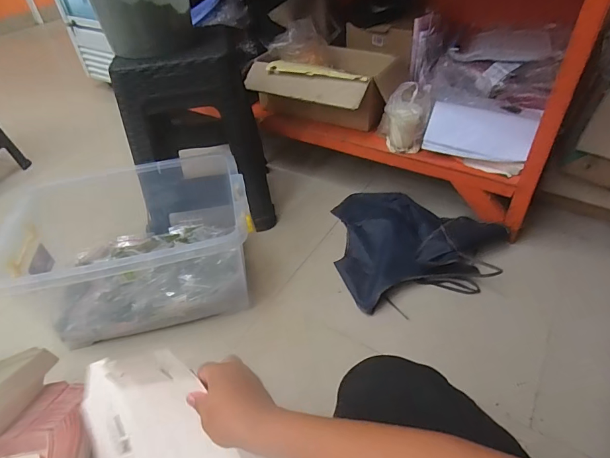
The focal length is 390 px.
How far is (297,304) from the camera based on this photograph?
3.286 feet

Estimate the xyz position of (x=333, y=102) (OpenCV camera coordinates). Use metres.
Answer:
(0.085, -0.373, 1.148)

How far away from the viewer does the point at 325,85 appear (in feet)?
3.79

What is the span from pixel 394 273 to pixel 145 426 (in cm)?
64.6

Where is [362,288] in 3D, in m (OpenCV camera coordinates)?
(0.146, 0.151, 0.990)

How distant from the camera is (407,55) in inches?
53.62

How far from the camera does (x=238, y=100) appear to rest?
1.13 meters

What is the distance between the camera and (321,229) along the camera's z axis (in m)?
1.19

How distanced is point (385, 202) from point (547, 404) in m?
0.71

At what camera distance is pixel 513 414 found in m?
0.76

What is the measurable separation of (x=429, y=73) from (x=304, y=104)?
44.1 centimetres

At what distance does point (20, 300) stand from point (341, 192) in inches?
37.09

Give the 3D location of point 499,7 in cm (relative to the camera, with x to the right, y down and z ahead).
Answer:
(73.5, -83.7, 146.9)

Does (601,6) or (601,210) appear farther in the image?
(601,210)

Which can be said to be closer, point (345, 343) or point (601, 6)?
point (601, 6)

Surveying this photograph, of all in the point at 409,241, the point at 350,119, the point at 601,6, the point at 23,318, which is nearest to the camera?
the point at 601,6

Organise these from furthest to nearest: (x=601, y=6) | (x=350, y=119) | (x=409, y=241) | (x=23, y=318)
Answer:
(x=350, y=119), (x=409, y=241), (x=23, y=318), (x=601, y=6)

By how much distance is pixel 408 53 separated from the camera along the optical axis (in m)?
1.36

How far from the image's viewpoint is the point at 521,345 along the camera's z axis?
88.3 centimetres

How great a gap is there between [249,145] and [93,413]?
2.547 feet

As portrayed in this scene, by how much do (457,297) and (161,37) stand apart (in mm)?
972

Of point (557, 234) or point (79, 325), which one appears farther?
point (557, 234)

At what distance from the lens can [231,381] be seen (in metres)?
0.45
